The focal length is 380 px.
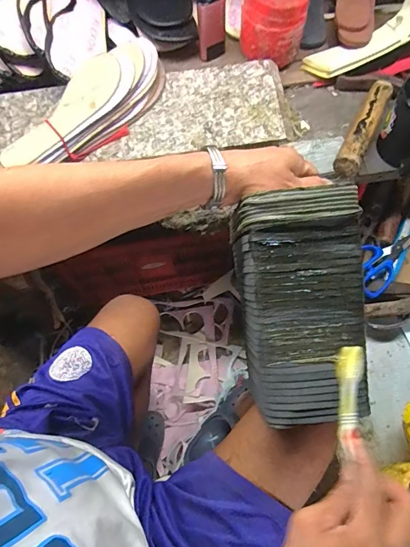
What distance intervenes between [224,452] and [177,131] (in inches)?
18.04

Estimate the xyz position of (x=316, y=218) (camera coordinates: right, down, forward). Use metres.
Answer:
(0.104, -0.050, 0.351)

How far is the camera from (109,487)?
1.403 feet

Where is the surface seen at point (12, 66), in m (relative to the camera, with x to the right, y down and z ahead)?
(-0.282, -0.301, 0.614)

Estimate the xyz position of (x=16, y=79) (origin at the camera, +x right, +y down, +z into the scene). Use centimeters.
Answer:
(-28.4, -29.0, 63.0)

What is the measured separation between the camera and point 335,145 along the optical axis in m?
0.579

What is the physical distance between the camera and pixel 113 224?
14.38 inches

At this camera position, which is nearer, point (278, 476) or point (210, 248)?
point (278, 476)

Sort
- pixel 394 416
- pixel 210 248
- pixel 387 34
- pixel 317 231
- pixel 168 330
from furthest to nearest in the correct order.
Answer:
pixel 168 330
pixel 210 248
pixel 387 34
pixel 394 416
pixel 317 231

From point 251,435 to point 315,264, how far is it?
21.6 cm

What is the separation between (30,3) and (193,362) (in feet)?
2.671

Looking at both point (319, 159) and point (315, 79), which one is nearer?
point (319, 159)

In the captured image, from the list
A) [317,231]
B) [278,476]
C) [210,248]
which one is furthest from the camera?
[210,248]

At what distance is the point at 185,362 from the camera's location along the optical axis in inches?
41.80

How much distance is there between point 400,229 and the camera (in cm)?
64.1

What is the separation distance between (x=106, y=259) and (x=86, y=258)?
4.6 cm

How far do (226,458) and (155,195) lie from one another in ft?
1.005

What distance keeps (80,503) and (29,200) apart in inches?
11.31

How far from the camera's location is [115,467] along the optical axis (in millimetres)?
486

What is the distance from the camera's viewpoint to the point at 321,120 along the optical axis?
0.626 meters

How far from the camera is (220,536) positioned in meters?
0.385

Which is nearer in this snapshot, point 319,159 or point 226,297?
point 319,159

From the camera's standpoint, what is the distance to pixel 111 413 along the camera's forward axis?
0.581 meters
